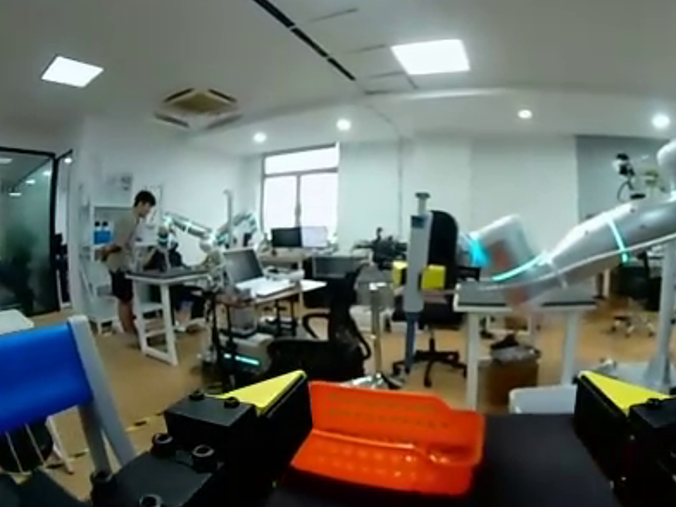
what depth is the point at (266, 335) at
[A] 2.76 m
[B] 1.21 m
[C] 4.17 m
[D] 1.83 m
A
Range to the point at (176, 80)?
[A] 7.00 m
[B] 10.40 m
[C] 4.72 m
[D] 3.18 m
D
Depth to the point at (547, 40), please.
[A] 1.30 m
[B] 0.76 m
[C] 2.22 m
C
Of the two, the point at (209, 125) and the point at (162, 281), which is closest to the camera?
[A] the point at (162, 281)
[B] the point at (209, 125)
A
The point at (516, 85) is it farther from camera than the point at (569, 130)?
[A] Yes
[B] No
B
